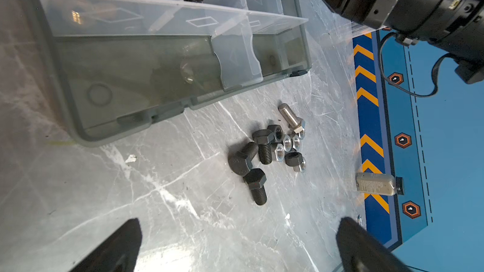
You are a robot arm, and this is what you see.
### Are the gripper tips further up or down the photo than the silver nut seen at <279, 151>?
The gripper tips are further down in the photo.

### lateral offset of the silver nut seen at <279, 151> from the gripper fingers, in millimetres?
Estimate: 60 millimetres to the right.

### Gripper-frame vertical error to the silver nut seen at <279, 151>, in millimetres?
You'd move 94 millimetres down.

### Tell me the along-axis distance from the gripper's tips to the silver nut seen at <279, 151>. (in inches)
Looks like 7.2 inches.

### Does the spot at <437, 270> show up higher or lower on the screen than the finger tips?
In the camera image, the spot at <437, 270> appears lower than the finger tips.

